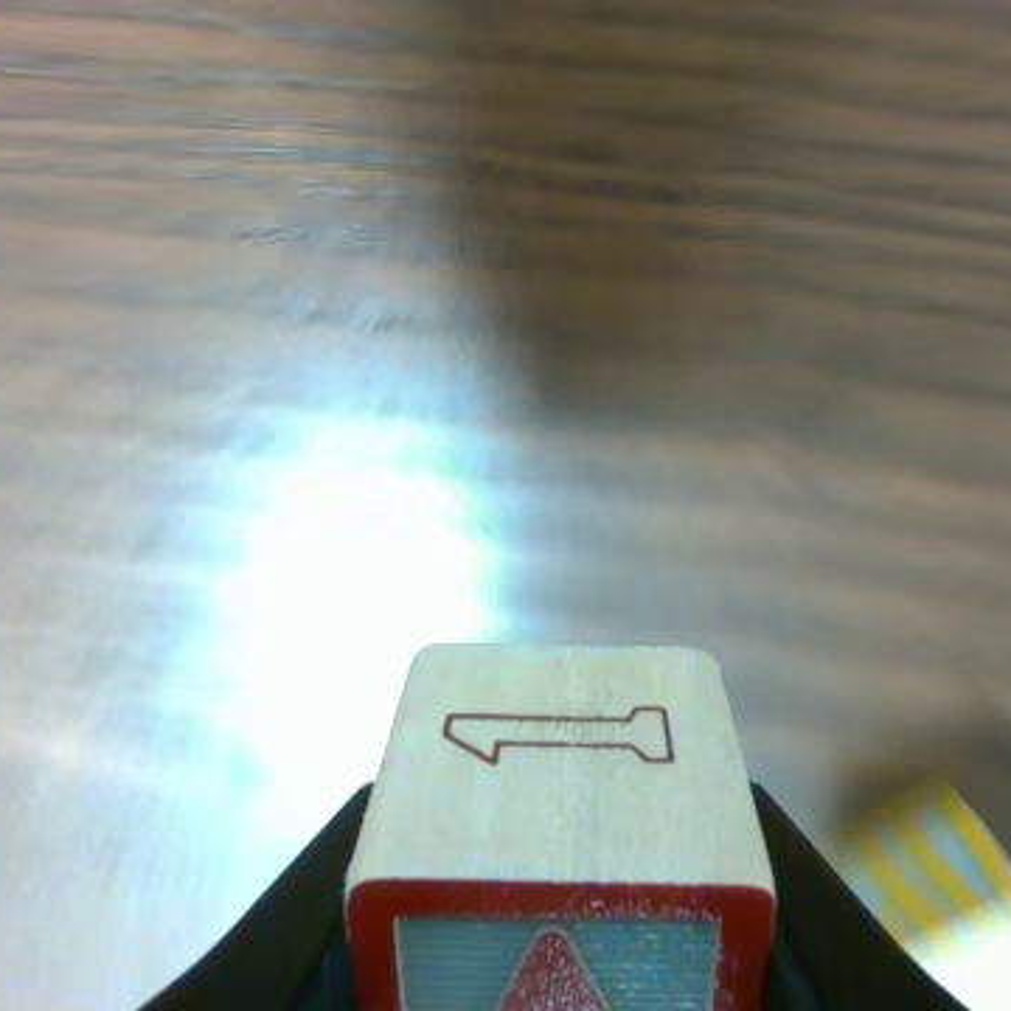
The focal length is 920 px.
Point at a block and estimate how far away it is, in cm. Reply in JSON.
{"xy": [560, 888], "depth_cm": 6.4}
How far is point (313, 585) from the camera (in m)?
0.16
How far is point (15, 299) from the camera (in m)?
0.14
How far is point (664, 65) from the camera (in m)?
0.13
